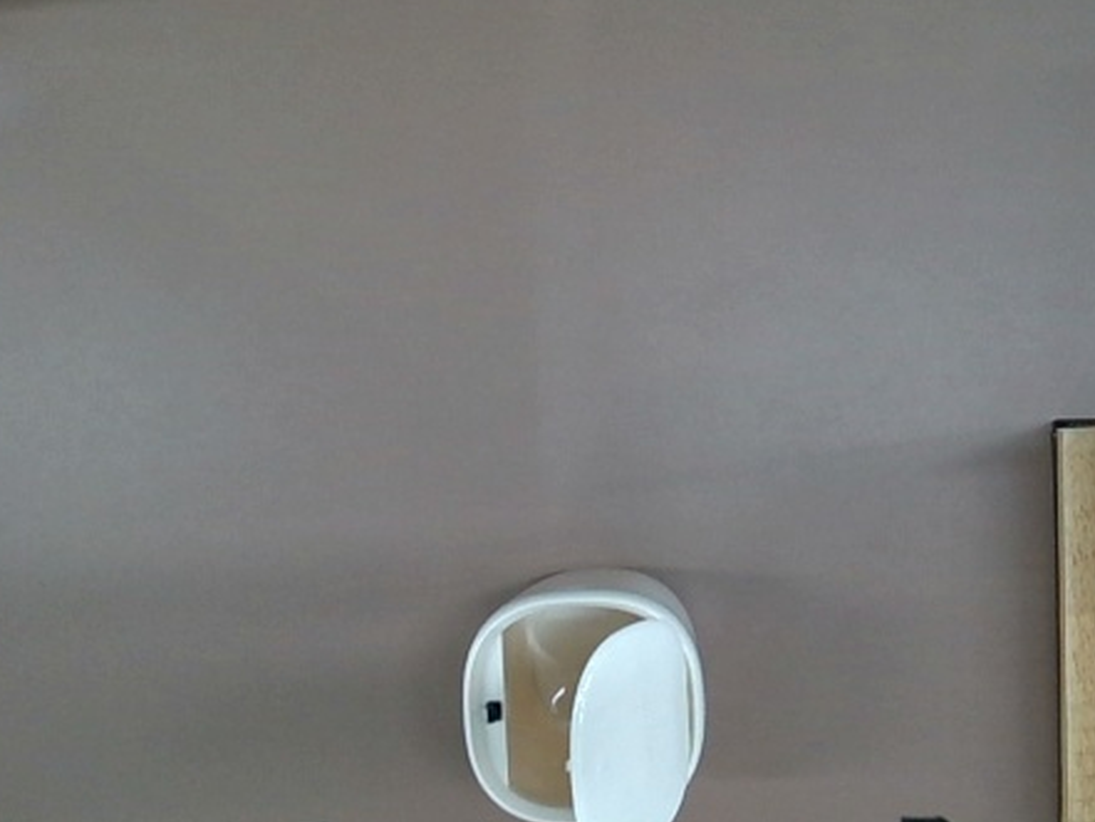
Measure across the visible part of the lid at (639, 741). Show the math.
Actual span: about 6.5 cm
Edge pixels: (571, 741), (689, 741)
Span in pixels = 689 - 571 = 118 px
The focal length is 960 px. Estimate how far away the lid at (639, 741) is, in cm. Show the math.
Distance = focal length * actual span / span in pixels = 960 * 6.5 / 118 = 52.9 cm
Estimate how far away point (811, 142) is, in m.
0.65
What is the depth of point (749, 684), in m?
0.66
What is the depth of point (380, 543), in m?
0.66
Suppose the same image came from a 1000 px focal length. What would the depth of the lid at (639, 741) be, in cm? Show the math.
Distance = focal length * actual span / span in pixels = 1000 * 6.5 / 118 = 55.1 cm
